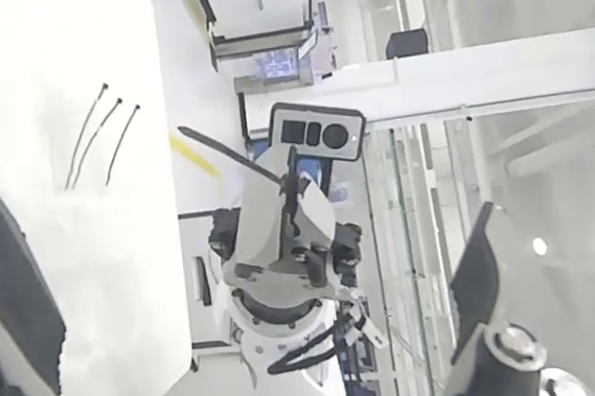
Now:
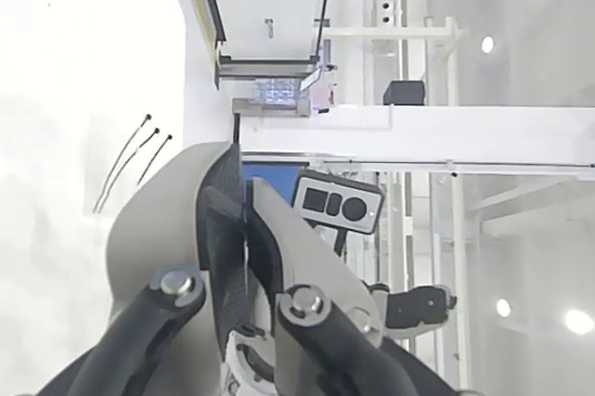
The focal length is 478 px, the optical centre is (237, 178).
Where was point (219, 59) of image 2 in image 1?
[213, 40]
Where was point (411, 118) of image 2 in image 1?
[417, 68]
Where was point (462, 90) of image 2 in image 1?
[467, 31]
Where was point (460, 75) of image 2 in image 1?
[462, 16]
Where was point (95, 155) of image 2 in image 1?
[59, 135]
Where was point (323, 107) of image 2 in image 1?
[326, 71]
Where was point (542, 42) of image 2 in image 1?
out of view
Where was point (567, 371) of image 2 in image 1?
out of view
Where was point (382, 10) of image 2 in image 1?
out of view
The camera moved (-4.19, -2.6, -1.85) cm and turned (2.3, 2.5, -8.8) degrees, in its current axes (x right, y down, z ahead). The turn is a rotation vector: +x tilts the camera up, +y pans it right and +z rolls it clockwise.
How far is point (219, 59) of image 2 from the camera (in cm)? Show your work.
Match in image 1: (213, 40)
Lens distortion: small
Corrected for the turn = (213, 40) rotated by (-2.3, -2.5, 8.8) degrees = (212, 57)
Shift in x = 212 - 219 = -7 px, too small to triangulate
Depth ≈ 436.7 cm
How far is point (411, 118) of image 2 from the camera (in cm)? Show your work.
Match in image 1: (417, 68)
Lens distortion: small
Corrected for the turn = (417, 68) rotated by (-2.3, -2.5, 8.8) degrees = (405, 116)
Shift in x = 405 - 411 = -6 px, too small to triangulate
Depth ≈ 355.2 cm
